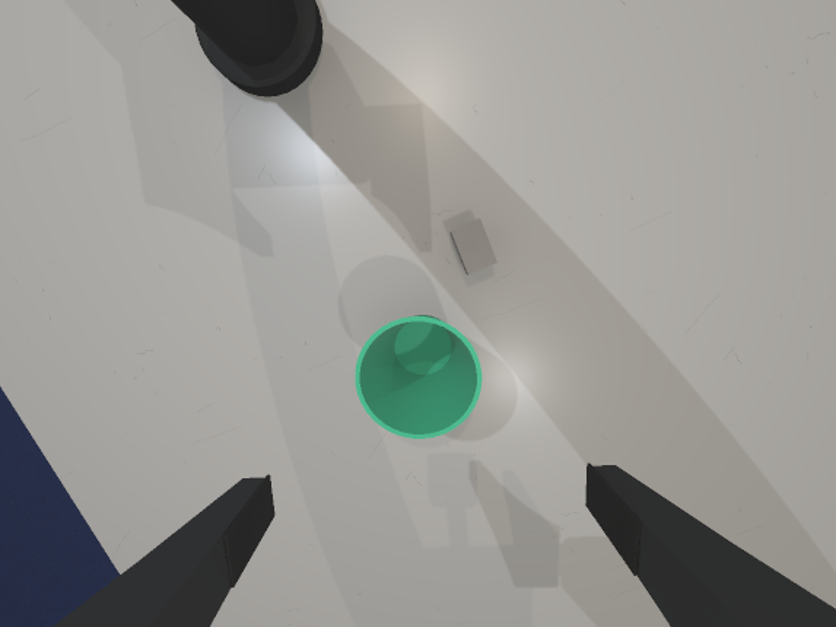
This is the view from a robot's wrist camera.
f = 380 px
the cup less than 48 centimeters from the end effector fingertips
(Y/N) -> Y
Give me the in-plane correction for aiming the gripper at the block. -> 3.8 centimeters right, 8.2 centimeters up
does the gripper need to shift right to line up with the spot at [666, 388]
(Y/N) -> Y
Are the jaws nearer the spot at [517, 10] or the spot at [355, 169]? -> the spot at [355, 169]
